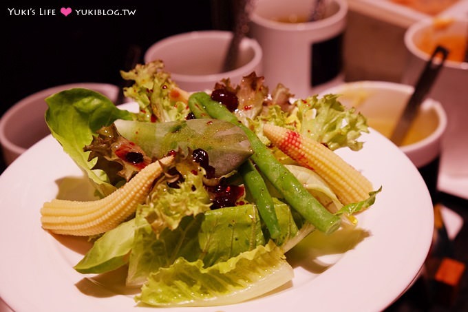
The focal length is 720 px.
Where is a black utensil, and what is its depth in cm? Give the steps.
Location: (419, 93)
Endpoints: (394, 142), (443, 47)
Size in pixels = √((443 - 394)² + (142 - 47)²) = 107 px
Real size ≈ 8.4 cm
Distance = focal length × real size / size in pixels = 720 × 8.4 / 107 = 56.5 cm
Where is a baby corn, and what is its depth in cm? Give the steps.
Location: (102, 207)
Endpoints: (47, 229), (173, 159)
Size in pixels = √((173 - 47)² + (229 - 159)²) = 144 px
Real size ≈ 7.8 cm
Distance = focal length × real size / size in pixels = 720 × 7.8 / 144 = 39.0 cm
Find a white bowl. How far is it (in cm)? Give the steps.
Location: (390, 110)
Endpoints: (342, 84), (440, 142)
Size in pixels = √((440 - 342)² + (142 - 84)²) = 114 px
Real size ≈ 8.9 cm
Distance = focal length × real size / size in pixels = 720 × 8.9 / 114 = 56.2 cm
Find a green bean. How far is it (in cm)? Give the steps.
Location: (276, 171)
Endpoints: (199, 92), (332, 231)
Size in pixels = √((332 - 199)² + (231 - 92)²) = 192 px
Real size ≈ 10.5 cm
Distance = focal length × real size / size in pixels = 720 × 10.5 / 192 = 39.4 cm
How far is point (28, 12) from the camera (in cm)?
62.2
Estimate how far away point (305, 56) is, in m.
0.610
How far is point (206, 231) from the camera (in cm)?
38.3
